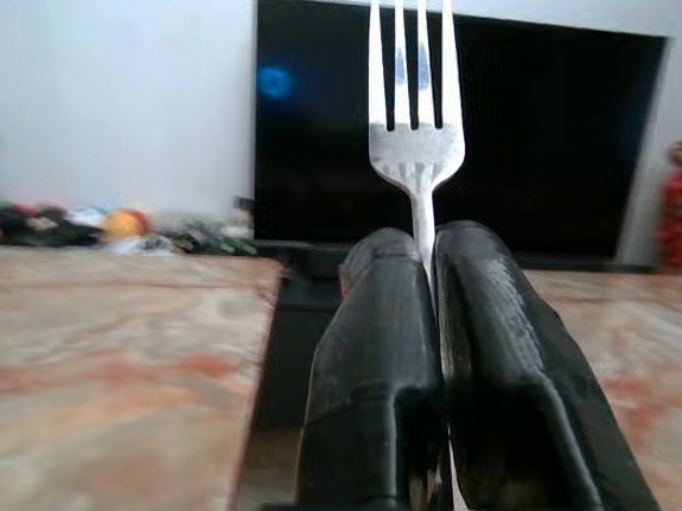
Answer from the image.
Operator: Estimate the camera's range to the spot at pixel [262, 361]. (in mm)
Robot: About 505 millimetres
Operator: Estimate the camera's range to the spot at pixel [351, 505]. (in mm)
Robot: About 58 millimetres
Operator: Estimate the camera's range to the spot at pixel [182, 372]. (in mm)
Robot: About 470 millimetres
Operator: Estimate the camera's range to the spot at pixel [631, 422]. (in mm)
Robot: About 424 millimetres
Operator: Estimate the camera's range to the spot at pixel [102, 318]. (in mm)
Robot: About 574 millimetres
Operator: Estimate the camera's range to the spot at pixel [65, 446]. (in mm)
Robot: About 362 millimetres
